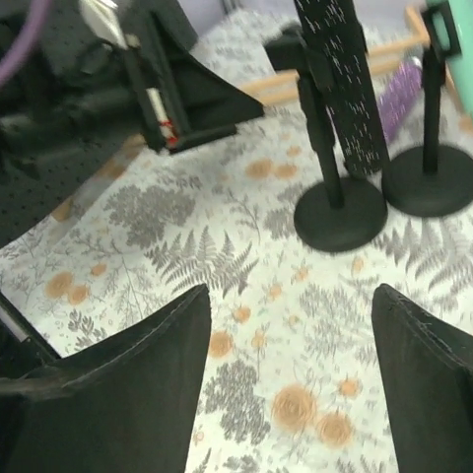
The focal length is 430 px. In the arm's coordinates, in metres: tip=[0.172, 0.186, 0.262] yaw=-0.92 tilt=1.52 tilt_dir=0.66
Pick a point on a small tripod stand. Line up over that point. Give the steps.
Small tripod stand: at (342, 207)
Where the gripper would land: (373, 445)
Error right in the image: about -0.004 m
Error up in the image: about 0.249 m
Image right, in the arm's axes = (cos(yaw), sin(yaw)) = (cos(-0.92), sin(-0.92)) = (0.606, -0.796)
Image up, in the arm's axes = (-sin(yaw), cos(yaw)) = (0.796, 0.606)
Move = error right * image right + error up * image up = -0.004 * (0.606, -0.796) + 0.249 * (0.796, 0.606) = (0.196, 0.154) m
New position = tip + move = (0.172, 0.186) + (0.196, 0.154) = (0.368, 0.340) m
Length of the move = sqrt(0.196^2 + 0.154^2) = 0.249 m
Already lined up (within 0.02 m)? 0.249 >= 0.02, so no
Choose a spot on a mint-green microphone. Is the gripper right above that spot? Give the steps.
Mint-green microphone: at (458, 22)
Where the gripper would land: (373, 445)
Error right in the image: about 0.120 m
Error up in the image: about 0.260 m
Image right, in the arm's axes = (cos(yaw), sin(yaw)) = (cos(-0.92), sin(-0.92)) = (0.606, -0.796)
Image up, in the arm's axes = (-sin(yaw), cos(yaw)) = (0.796, 0.606)
Move = error right * image right + error up * image up = 0.120 * (0.606, -0.796) + 0.260 * (0.796, 0.606) = (0.280, 0.062) m
New position = tip + move = (0.172, 0.186) + (0.280, 0.062) = (0.452, 0.248) m
Length of the move = sqrt(0.280^2 + 0.062^2) = 0.287 m
Lined up (within 0.02 m)? 0.287 >= 0.02, so no
